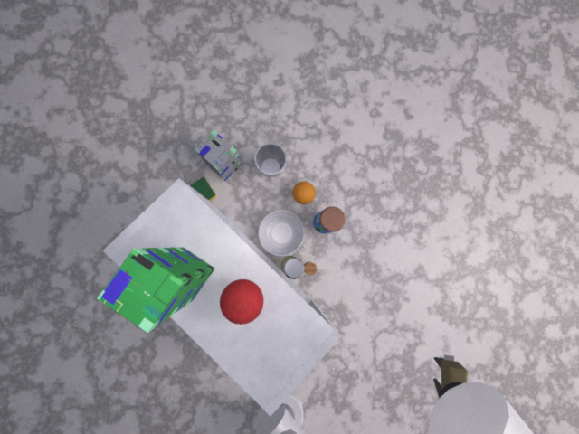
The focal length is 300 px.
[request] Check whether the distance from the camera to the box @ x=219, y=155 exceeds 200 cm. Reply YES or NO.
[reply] NO
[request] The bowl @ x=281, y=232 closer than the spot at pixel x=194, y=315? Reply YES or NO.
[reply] NO
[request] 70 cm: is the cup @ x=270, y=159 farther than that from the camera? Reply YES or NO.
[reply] YES
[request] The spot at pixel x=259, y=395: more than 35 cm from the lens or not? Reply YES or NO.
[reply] YES
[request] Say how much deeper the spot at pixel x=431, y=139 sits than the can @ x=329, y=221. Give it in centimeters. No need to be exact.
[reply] around 17 cm
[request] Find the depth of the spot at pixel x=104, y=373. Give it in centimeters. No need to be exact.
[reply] around 80 cm
